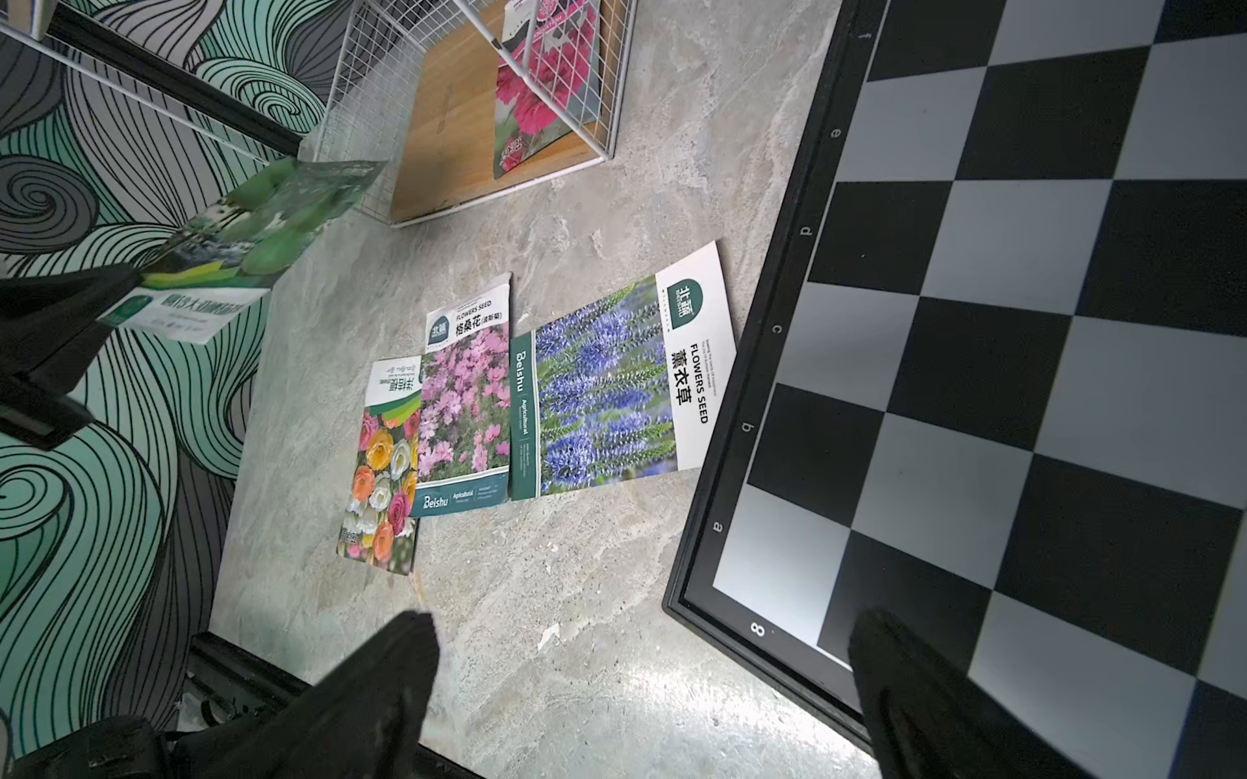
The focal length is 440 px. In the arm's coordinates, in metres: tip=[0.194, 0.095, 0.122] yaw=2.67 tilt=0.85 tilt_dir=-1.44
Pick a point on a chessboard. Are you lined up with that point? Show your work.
Chessboard: at (976, 461)
Spot straight below the gripper: (758, 569)
Error right in the image: about 0.070 m
Error up in the image: about 0.037 m
Image right, in the arm's axes = (cos(yaw), sin(yaw)) = (cos(2.67), sin(2.67)) = (-0.891, 0.454)
Image up, in the arm's axes = (-sin(yaw), cos(yaw)) = (-0.454, -0.891)
Move = error right * image right + error up * image up = 0.070 * (-0.891, 0.454) + 0.037 * (-0.454, -0.891) = (-0.079, -0.001) m
Goal = tip + move = (0.194, 0.095) + (-0.079, -0.001) = (0.115, 0.094) m
Distance to move = sqrt((-0.079)^2 + (-0.001)^2) = 0.079 m
Lined up (within 0.02 m)? 0.079 >= 0.02, so no
